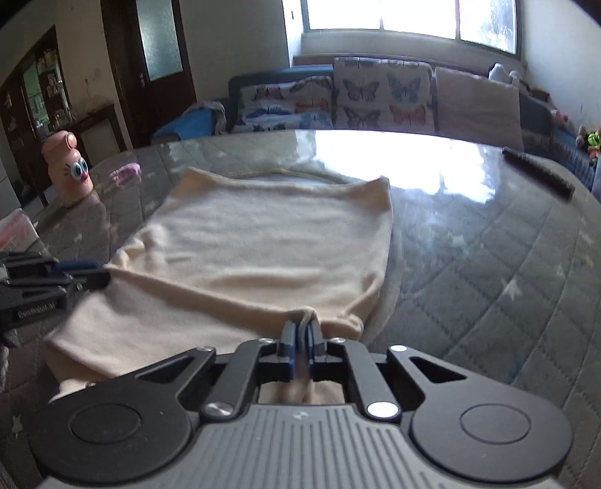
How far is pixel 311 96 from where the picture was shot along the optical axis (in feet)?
4.900

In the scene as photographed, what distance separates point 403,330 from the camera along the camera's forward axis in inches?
7.13

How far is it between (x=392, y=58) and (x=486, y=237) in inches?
85.66

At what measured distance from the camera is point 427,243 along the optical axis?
0.245 meters

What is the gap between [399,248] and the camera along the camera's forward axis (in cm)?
24.3

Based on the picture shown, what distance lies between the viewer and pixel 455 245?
9.43 inches

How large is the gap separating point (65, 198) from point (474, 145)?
822 millimetres

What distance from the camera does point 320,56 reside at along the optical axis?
1.647 m

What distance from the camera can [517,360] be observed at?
146 millimetres

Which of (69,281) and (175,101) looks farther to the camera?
(175,101)

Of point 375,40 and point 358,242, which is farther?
point 375,40

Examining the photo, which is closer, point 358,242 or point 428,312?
point 428,312

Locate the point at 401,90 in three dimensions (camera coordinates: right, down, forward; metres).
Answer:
(0.590, -0.994, 1.336)

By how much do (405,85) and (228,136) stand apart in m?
1.324

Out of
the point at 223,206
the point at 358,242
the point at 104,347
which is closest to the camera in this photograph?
the point at 104,347

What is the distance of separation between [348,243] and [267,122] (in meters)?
1.455

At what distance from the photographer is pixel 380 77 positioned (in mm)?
1330

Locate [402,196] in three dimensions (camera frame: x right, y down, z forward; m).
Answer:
(0.120, -0.075, 0.308)

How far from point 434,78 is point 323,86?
2.271ft

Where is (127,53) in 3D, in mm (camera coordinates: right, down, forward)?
(-1637, -1956, 1708)

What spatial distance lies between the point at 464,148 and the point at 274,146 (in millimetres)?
354

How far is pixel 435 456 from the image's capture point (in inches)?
1.48

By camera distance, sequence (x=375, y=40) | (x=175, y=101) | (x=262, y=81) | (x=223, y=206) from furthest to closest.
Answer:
(x=175, y=101), (x=375, y=40), (x=262, y=81), (x=223, y=206)
